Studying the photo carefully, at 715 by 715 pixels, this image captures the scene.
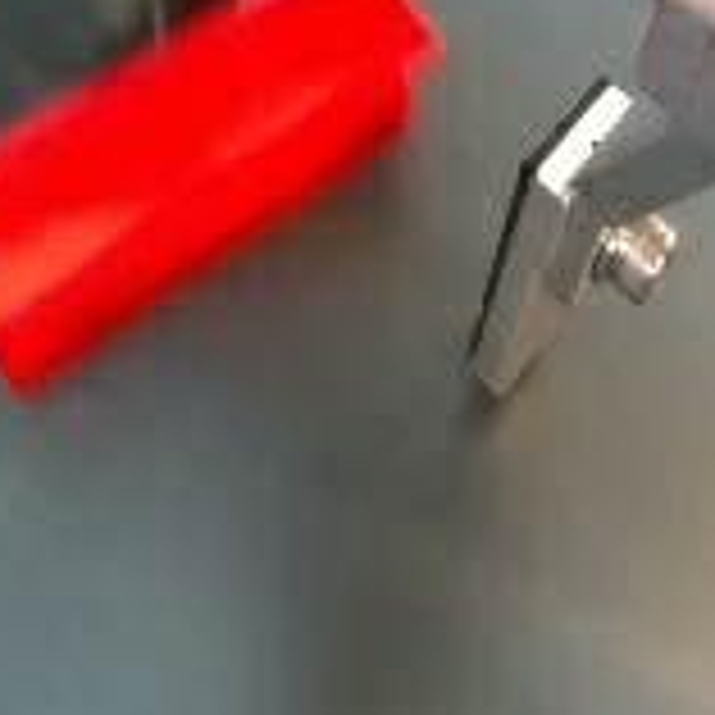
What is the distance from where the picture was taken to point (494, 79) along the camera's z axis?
0.180 m

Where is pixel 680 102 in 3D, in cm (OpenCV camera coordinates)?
(4.3, -2.5, 9.7)

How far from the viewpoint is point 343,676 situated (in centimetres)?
11.5

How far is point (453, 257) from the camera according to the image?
0.154 m

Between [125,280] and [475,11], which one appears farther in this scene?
[475,11]

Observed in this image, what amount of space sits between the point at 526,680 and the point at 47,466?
87mm

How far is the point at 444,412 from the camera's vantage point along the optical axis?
0.451 feet

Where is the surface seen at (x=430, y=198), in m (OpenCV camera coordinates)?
(0.016, -0.027, 0.161)

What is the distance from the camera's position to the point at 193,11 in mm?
143

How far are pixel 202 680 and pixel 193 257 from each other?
0.063 meters

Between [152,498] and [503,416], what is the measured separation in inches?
2.59

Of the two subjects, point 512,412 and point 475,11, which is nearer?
point 512,412

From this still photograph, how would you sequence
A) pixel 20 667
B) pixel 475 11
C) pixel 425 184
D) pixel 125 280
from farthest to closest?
1. pixel 475 11
2. pixel 425 184
3. pixel 125 280
4. pixel 20 667

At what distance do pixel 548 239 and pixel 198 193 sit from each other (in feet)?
0.211

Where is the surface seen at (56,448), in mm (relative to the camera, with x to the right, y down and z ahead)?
(-56, 13, 130)

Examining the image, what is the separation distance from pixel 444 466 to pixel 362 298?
3.2 centimetres

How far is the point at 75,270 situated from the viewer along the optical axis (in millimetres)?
121

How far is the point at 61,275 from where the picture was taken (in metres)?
0.120

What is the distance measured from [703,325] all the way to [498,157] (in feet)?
0.166

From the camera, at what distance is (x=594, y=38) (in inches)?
7.41

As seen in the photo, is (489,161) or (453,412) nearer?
(453,412)

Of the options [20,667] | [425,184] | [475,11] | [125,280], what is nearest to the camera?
[20,667]

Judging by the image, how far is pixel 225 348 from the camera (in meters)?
0.141
